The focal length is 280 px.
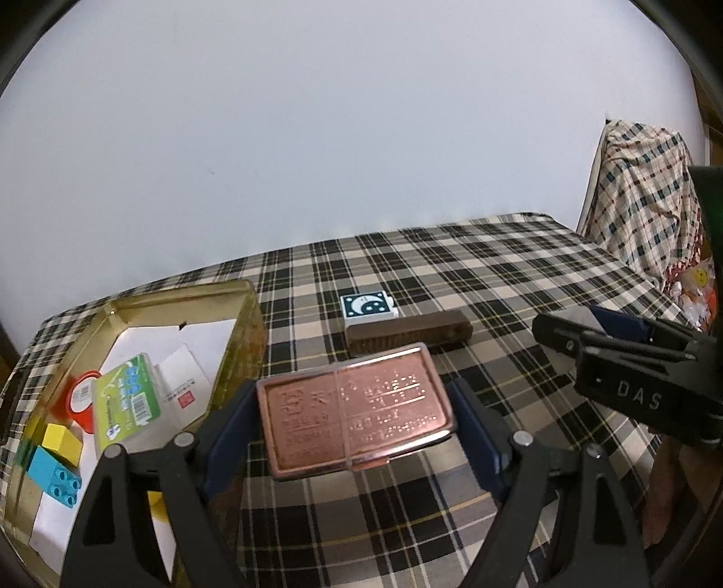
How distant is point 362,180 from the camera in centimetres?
37.7

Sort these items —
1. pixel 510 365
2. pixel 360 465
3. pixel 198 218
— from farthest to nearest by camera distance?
1. pixel 198 218
2. pixel 510 365
3. pixel 360 465

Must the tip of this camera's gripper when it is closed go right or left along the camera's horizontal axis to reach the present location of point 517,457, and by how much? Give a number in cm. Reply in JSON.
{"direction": "right", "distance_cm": 4.9}

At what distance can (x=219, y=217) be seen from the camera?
1.172 feet

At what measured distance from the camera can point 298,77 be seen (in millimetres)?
265

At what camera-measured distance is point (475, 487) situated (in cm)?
12.3

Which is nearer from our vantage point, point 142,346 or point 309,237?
point 142,346

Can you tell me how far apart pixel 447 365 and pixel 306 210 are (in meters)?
0.299

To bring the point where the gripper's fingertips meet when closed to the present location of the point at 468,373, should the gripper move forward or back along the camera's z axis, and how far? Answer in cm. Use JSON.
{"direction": "forward", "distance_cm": 6.2}

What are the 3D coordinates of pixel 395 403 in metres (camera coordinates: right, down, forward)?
(0.016, 0.036, 0.102)

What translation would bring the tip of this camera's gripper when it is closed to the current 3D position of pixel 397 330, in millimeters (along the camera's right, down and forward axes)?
(33, -19, 72)

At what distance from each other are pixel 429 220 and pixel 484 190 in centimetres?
12.4

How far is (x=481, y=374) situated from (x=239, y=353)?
175 millimetres

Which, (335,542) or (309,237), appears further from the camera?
(309,237)

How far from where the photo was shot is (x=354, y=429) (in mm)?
97

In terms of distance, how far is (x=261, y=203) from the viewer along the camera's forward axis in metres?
0.363

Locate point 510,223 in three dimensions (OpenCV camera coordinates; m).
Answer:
(0.297, -0.165, 0.448)

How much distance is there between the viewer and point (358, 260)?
354 mm

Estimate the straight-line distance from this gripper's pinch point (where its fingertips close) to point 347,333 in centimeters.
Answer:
7.7

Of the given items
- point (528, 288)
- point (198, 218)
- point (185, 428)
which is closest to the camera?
point (185, 428)

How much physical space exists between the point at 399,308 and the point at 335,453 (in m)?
0.189

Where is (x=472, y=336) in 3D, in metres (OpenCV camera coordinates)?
(0.102, 0.023, 0.224)

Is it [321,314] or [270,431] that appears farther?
[321,314]

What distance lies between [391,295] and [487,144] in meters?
0.342

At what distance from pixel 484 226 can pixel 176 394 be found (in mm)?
495

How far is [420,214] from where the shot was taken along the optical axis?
430mm

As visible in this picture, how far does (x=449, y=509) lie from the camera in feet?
0.379
